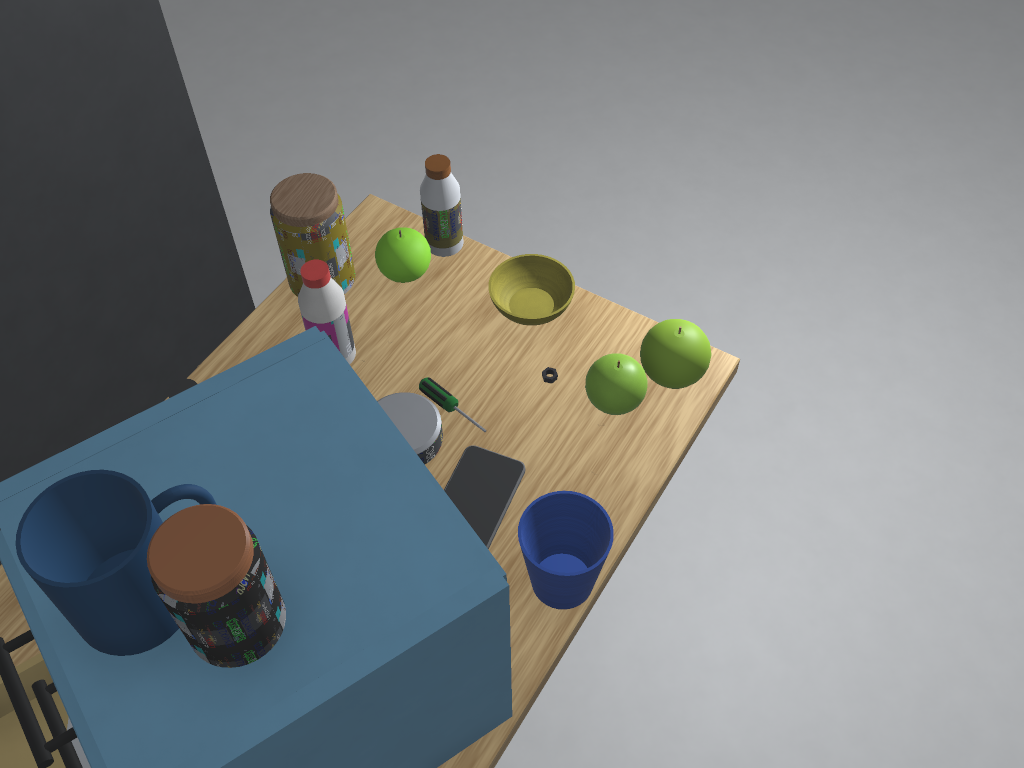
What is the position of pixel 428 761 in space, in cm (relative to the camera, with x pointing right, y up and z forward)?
(-7.3, -33.1, 92.1)

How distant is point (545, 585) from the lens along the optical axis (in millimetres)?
987

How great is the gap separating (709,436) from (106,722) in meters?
1.578

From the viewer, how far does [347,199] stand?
8.326 feet

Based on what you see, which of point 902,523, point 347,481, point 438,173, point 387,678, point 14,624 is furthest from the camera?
point 902,523

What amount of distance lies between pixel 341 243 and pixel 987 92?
219.2 centimetres

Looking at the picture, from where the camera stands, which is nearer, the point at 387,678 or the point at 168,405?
the point at 387,678

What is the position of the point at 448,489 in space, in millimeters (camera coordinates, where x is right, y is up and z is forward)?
(-67, -112, 1111)

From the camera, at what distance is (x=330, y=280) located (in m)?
1.131

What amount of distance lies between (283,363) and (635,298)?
1550mm

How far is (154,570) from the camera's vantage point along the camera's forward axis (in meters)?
0.635

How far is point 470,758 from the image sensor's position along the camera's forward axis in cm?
95.3

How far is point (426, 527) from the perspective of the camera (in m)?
0.782

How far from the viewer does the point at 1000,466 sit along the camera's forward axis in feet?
6.806

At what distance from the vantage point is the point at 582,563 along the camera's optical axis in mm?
1064

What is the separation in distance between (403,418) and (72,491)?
1.557 ft

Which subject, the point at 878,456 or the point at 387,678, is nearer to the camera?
the point at 387,678
